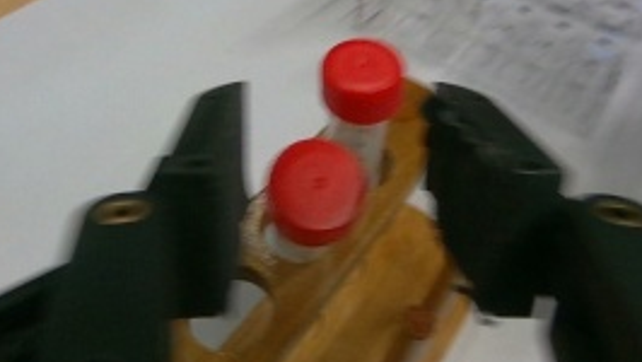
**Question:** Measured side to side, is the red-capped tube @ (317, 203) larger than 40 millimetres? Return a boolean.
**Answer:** False

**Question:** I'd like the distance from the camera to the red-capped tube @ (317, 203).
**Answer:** The distance between the lens and the red-capped tube @ (317, 203) is 0.104 metres.

